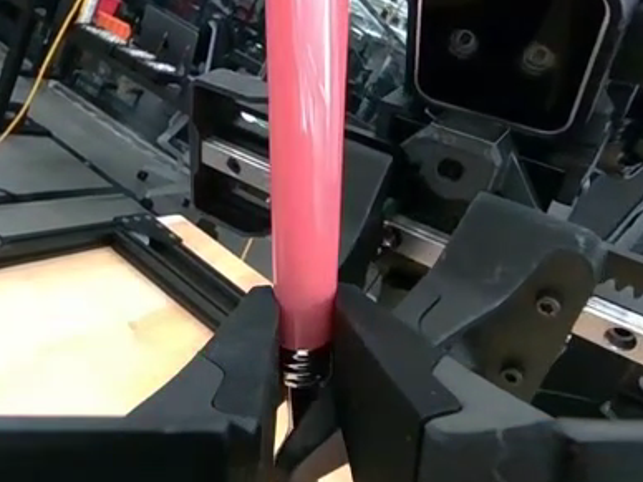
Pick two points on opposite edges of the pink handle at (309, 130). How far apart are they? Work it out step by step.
Physical span: about 1.1 cm
Edges: (270, 130), (342, 130)
Apparent span = 342 - 270 = 72 px
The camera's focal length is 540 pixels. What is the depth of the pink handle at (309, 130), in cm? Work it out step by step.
Distance from the camera = focal length * physical span / apparent span = 540 * 1.1 / 72 = 8.2 cm
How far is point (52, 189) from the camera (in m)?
2.606
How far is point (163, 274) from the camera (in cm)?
56.0
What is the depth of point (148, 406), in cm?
6.0
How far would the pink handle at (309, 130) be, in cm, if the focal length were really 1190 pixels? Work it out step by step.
Distance from the camera = focal length * physical span / apparent span = 1190 * 1.1 / 72 = 18.2 cm
